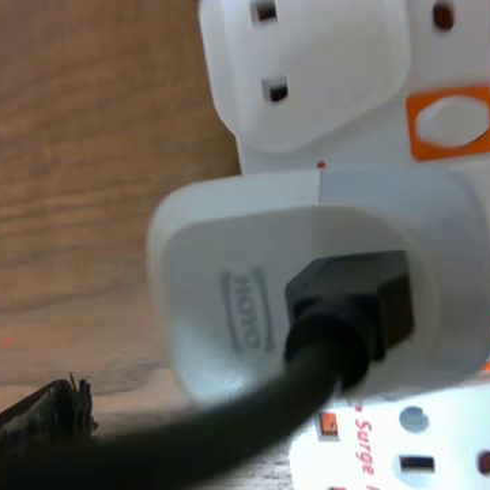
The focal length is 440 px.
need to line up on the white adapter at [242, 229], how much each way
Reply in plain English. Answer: Relative to where the gripper currently aims, the white adapter at [242, 229] lies 0.008 meters left and 0.040 meters up.
